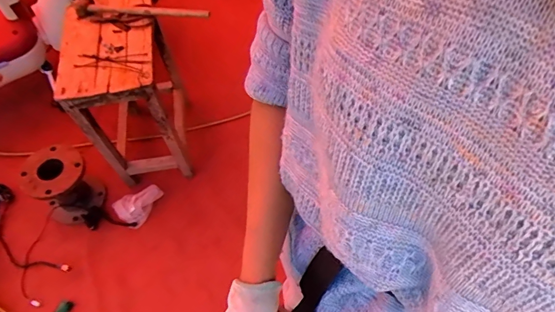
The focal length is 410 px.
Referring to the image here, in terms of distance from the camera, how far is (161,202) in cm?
139.4

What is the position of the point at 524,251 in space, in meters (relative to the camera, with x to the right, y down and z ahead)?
(0.100, 0.039, 0.163)

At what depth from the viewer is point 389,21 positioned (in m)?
0.177

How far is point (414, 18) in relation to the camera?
0.167 metres

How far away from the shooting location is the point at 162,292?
1.226 metres

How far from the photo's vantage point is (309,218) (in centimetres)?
31.6

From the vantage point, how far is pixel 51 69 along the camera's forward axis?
5.533 ft

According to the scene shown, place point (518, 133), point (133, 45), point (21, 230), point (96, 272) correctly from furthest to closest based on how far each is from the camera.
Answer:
point (21, 230), point (96, 272), point (133, 45), point (518, 133)

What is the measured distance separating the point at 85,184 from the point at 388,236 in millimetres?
1445

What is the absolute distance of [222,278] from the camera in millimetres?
1215

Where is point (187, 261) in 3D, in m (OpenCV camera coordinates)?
(-0.284, 0.335, 1.270)

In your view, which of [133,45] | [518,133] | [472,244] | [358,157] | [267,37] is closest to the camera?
[518,133]

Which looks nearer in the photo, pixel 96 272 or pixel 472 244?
pixel 472 244

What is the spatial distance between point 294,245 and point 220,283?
89.9cm

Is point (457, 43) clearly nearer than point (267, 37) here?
Yes

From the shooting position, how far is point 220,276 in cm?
122.0

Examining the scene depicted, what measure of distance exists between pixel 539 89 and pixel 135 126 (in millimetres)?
1531

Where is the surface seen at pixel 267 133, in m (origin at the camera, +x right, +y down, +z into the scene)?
(-0.009, -0.020, 0.365)

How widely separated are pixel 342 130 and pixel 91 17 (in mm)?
1164

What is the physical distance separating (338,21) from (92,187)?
4.831ft

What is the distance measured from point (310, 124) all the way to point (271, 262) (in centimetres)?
13.7

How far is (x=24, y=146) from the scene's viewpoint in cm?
170.9

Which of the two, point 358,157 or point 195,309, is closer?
point 358,157
